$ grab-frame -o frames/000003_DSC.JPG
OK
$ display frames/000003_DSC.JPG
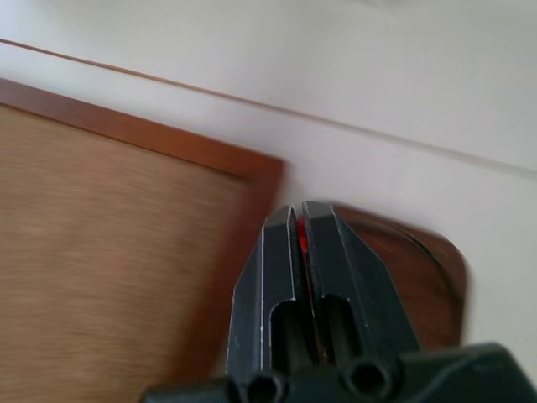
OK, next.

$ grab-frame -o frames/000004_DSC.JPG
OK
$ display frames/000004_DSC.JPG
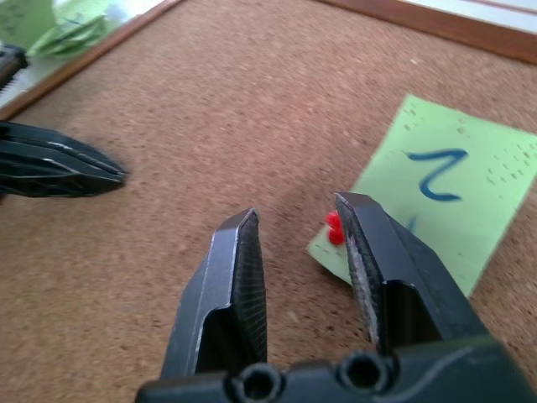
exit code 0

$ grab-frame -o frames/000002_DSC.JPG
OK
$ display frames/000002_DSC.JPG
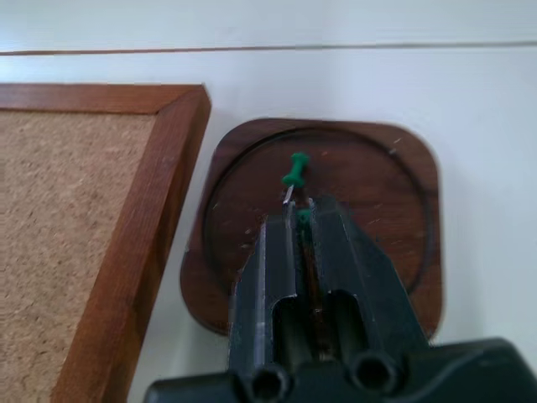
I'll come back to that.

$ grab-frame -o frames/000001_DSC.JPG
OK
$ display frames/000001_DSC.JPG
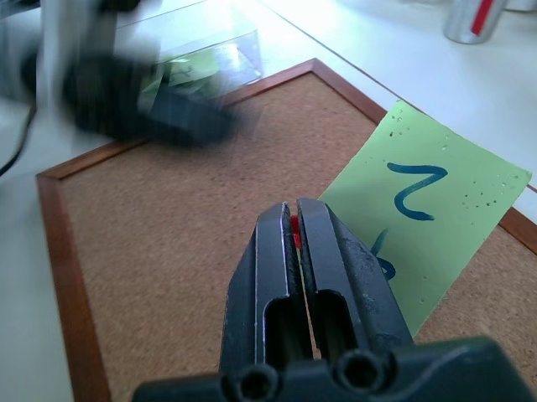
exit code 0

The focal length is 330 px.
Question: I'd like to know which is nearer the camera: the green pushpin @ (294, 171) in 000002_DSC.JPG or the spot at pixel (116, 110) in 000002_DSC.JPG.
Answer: green pushpin @ (294, 171) in 000002_DSC.JPG

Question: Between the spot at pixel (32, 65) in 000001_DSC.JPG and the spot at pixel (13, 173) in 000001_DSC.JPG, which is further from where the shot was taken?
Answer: spot at pixel (13, 173) in 000001_DSC.JPG

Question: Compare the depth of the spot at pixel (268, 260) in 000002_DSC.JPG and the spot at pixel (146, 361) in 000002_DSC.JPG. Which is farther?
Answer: spot at pixel (146, 361) in 000002_DSC.JPG

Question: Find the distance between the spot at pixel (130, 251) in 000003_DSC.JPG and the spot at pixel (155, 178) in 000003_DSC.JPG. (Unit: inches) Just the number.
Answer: 1.5

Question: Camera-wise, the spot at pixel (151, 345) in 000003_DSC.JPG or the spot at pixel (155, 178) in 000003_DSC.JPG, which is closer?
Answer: spot at pixel (151, 345) in 000003_DSC.JPG

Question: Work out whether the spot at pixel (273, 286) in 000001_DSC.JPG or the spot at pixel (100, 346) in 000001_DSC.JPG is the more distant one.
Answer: spot at pixel (100, 346) in 000001_DSC.JPG

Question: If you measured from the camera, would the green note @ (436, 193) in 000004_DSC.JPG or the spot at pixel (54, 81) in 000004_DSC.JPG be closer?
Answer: green note @ (436, 193) in 000004_DSC.JPG

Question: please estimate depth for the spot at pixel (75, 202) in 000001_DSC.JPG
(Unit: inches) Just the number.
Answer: 10.3

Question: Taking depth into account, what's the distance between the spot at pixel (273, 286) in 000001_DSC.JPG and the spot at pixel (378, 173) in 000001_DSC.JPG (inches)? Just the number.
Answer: 2.8

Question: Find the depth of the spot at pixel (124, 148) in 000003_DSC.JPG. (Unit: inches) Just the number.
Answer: 6.7

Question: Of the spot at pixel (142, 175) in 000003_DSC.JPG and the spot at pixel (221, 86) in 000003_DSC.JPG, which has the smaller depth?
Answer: spot at pixel (142, 175) in 000003_DSC.JPG

